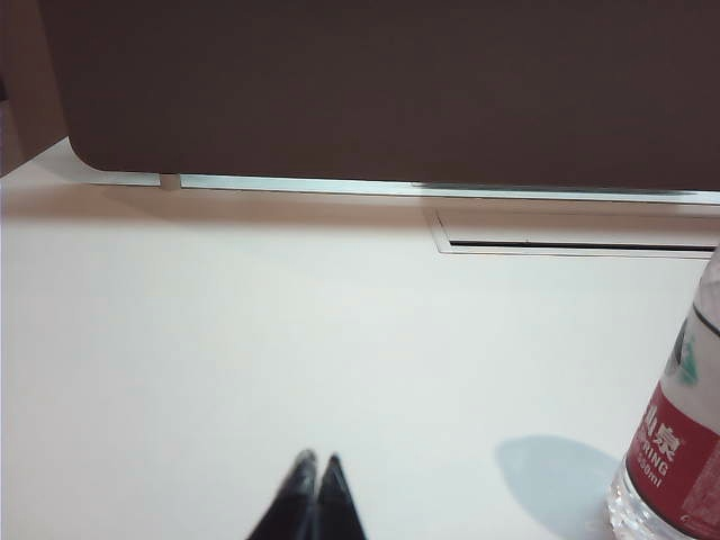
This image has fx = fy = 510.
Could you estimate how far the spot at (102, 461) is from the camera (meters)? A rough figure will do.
0.28 meters, roughly.

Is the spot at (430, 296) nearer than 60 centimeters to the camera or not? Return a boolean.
True

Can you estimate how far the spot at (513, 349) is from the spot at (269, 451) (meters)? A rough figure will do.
Approximately 0.19 meters.

